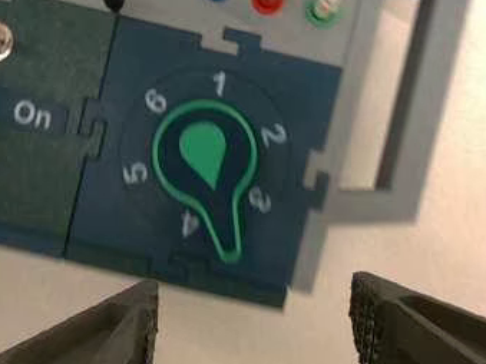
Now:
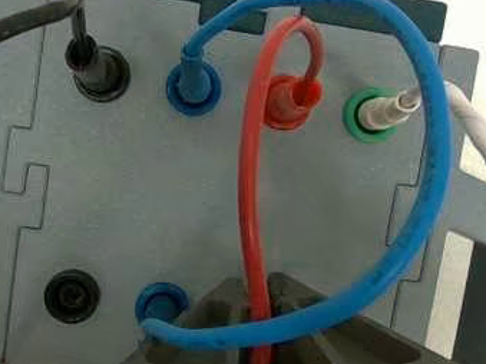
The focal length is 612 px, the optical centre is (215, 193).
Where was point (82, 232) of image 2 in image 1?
out of view
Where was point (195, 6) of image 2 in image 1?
out of view
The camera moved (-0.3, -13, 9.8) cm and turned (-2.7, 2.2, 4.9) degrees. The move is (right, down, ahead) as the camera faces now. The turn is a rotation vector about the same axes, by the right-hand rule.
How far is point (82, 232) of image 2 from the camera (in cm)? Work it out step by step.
In image 1: out of view, so can't triangulate
Depth: about 15.6 cm
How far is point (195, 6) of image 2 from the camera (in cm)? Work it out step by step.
In image 1: out of view, so can't triangulate
Depth: about 15.2 cm
